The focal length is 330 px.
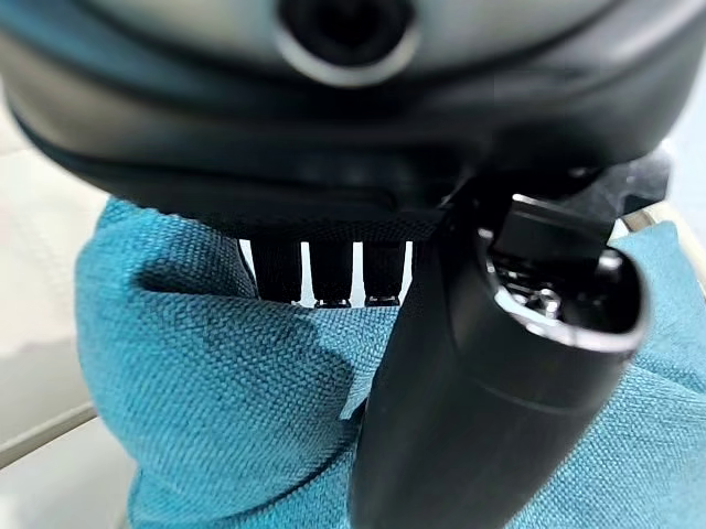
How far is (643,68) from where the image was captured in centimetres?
4.4

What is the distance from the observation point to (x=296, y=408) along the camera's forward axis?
76mm

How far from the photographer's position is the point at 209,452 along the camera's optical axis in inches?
2.92

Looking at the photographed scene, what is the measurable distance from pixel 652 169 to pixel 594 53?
1.34 inches

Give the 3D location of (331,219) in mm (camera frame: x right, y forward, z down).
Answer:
(-8, 75, -13)

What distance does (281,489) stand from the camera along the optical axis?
3.27 inches

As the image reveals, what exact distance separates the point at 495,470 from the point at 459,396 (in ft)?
0.061

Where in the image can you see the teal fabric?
[211,376]

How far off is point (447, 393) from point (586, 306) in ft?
0.097

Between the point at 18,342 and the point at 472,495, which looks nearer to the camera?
the point at 472,495

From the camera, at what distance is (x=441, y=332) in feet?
0.208

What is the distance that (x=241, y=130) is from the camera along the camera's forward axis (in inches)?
2.07

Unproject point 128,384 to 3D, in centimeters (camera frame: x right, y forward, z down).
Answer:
(-5.3, 7.4, 2.3)

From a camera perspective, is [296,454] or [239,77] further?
[296,454]

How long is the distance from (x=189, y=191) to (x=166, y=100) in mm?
17

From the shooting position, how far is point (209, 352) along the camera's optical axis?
0.072 m

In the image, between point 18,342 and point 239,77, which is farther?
point 18,342

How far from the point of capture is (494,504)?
0.238 feet
